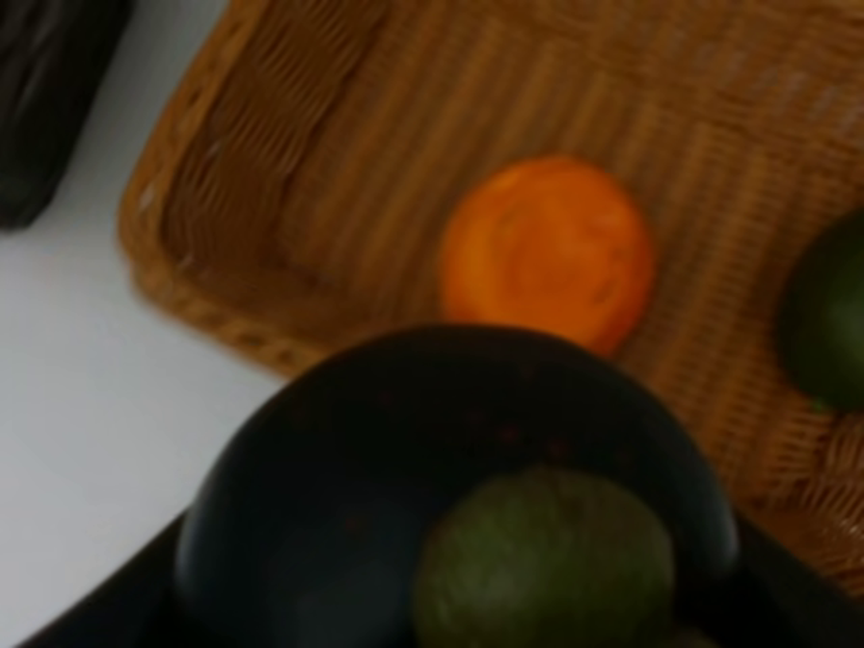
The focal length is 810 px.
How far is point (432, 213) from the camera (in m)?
0.34
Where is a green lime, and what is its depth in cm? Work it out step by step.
Location: (822, 316)
Endpoints: (818, 236), (818, 408)
Span in pixels = 408 − 236 = 172 px
True span ≈ 6.5 cm
Depth = focal length × true span ÷ span in pixels = 810 × 6.5 ÷ 172 = 30.6 cm
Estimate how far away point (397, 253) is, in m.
0.34
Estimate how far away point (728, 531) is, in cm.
9.0
